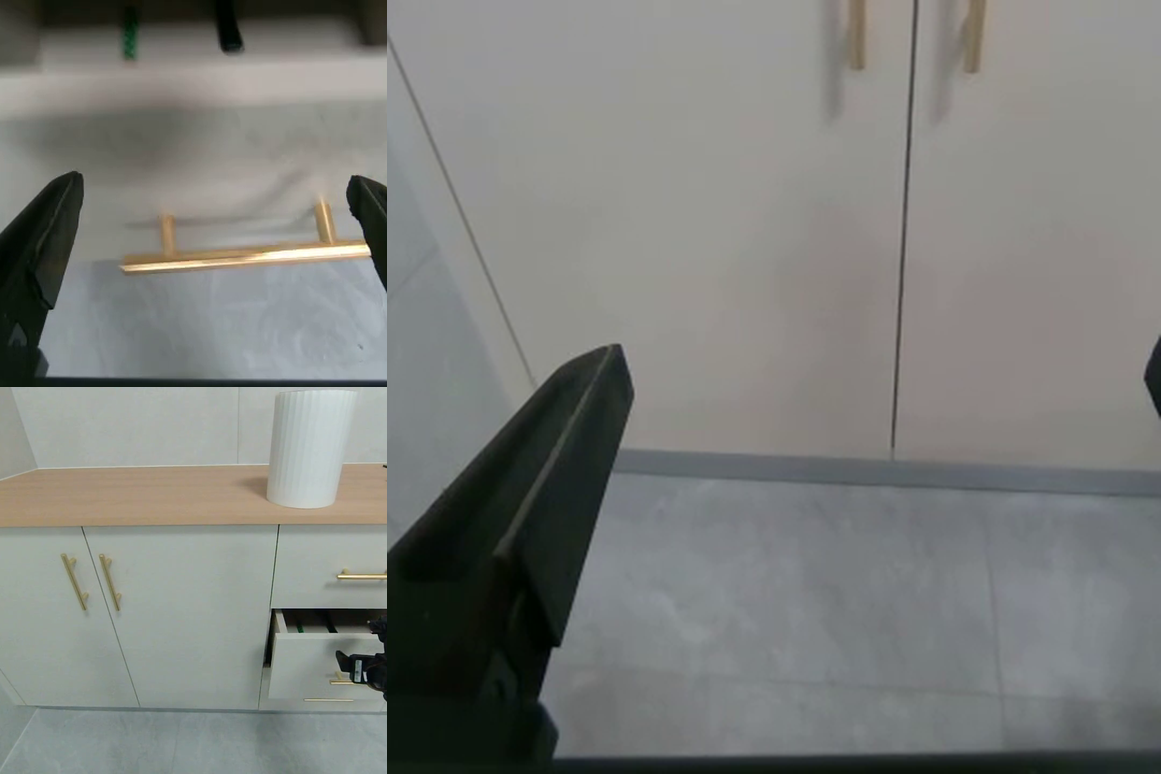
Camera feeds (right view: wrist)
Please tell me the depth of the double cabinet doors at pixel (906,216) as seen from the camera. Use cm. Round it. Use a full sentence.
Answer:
From where the picture was taken, the double cabinet doors at pixel (906,216) is about 62 centimetres away.
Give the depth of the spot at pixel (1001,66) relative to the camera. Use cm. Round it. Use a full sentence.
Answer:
The camera is separated from the spot at pixel (1001,66) by 52 centimetres.
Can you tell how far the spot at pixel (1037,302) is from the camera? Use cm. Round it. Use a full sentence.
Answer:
The distance between the lens and the spot at pixel (1037,302) is 66 centimetres.
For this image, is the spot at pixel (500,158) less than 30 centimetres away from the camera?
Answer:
No
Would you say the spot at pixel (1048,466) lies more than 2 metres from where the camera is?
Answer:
No
